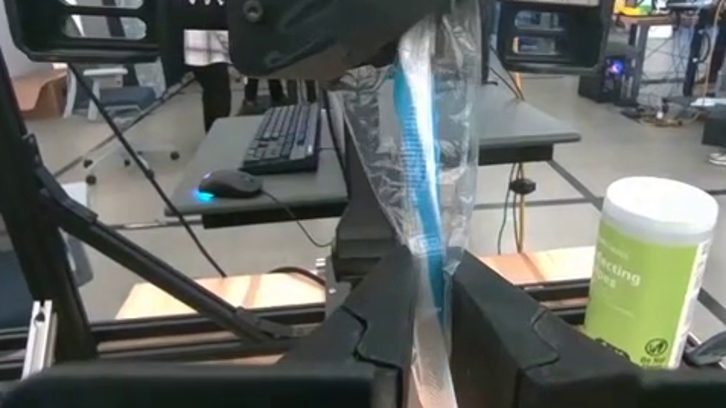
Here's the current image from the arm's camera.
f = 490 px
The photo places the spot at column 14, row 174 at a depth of 19.3 inches.
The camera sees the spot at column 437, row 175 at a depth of 4.1 inches.
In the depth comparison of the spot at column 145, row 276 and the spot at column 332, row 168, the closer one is the spot at column 145, row 276.
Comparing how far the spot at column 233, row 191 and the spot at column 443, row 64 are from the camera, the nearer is the spot at column 443, row 64.
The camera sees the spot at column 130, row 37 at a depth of 6.7 inches.
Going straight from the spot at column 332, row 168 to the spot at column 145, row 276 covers 17.3 inches.
